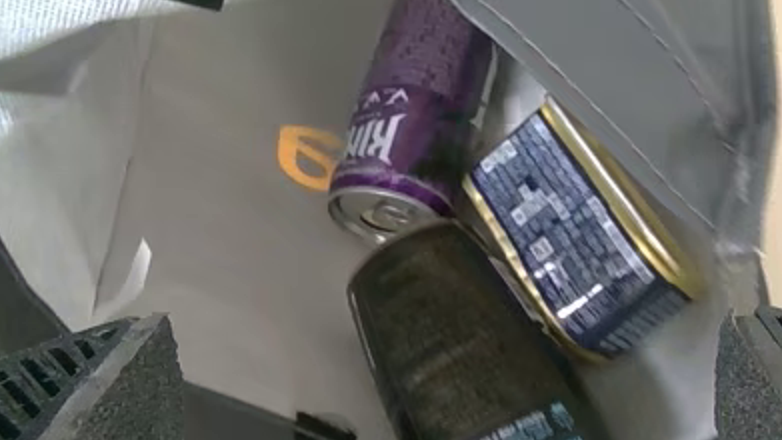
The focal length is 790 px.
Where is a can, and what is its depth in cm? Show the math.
Position in the image: (395, 183)
Edges: (358, 99), (472, 137)
Size in the image = √((472 − 358)² + (137 − 99)²) = 120 px
Actual size ≈ 5.1 cm
Depth = focal length × actual size / size in the image = 790 × 5.1 / 120 = 33.6 cm
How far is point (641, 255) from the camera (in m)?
0.278
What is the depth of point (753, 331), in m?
0.107
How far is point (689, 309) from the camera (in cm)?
31.9
